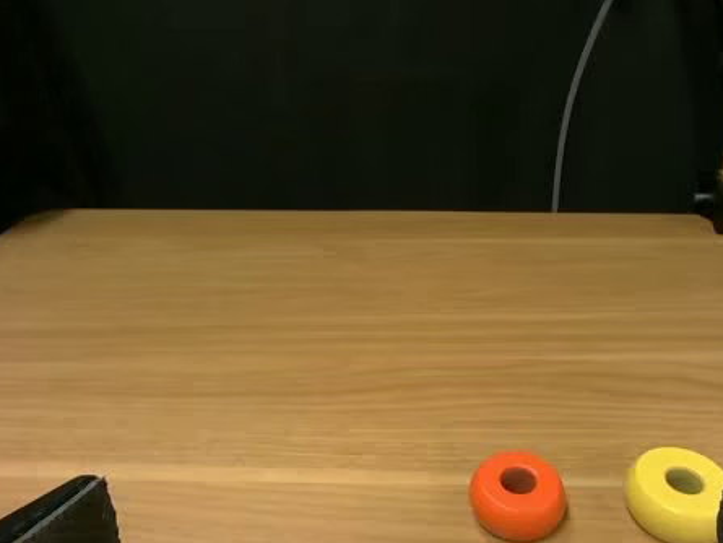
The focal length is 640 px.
<question>Taking depth into account, what's the distance between point [397, 459] and point [709, 482], in centimeters?</question>
<answer>~14.8 cm.</answer>
<question>Is point [447, 392] out past 80 cm from the camera? Return a boolean.</question>
<answer>False</answer>
<question>What distance separates point [216, 230] from the camera, in centimeters?</question>
<answer>~60.3 cm.</answer>
<question>depth from camera for point [709, 482]
In centimeters, please.</question>
<answer>~27.3 cm.</answer>
<question>From the camera's point of view, is point [553, 47] more than 200 cm away? Return a boolean.</question>
<answer>False</answer>
<question>Need depth of point [397, 459] from the camera. In centimeters, please.</question>
<answer>~32.6 cm.</answer>
<question>Work out which of point [636, 103] and point [393, 330] is closer to the camera.</question>
<answer>Point [393, 330].</answer>
<question>How far is it from point [393, 330] over to point [553, 47], in centimeters?</question>
<answer>~36.2 cm.</answer>
